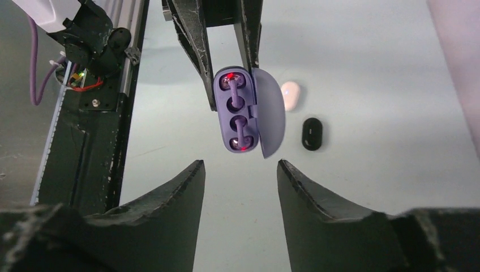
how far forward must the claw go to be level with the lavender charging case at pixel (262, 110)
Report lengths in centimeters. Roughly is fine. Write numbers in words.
four centimetres
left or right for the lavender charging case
right
